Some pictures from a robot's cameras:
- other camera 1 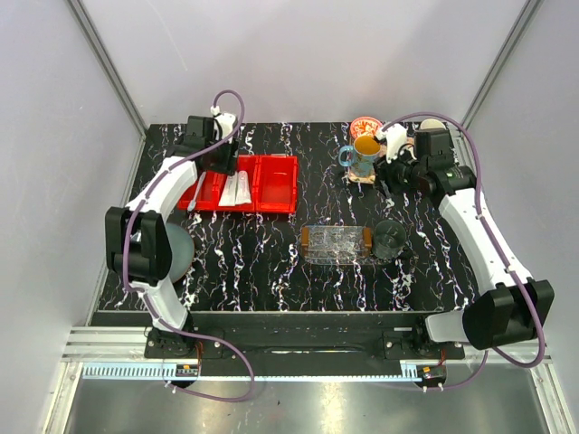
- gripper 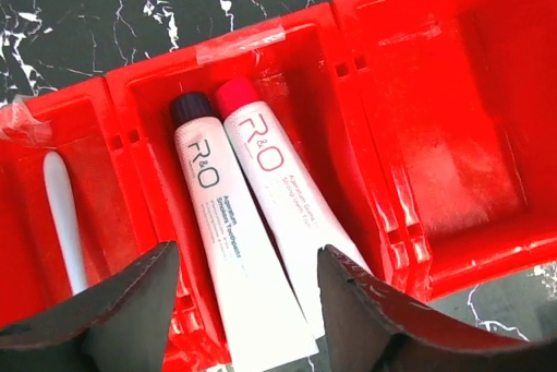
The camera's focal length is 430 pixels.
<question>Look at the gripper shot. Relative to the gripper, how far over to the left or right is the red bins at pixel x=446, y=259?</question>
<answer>Roughly 12.0 cm right for the red bins at pixel x=446, y=259.</answer>
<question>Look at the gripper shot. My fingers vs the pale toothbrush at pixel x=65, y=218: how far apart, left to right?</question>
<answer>My estimate is 11.8 cm left.</answer>
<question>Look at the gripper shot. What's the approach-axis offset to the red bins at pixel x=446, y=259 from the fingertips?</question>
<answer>I'd say 5.7 cm.</answer>
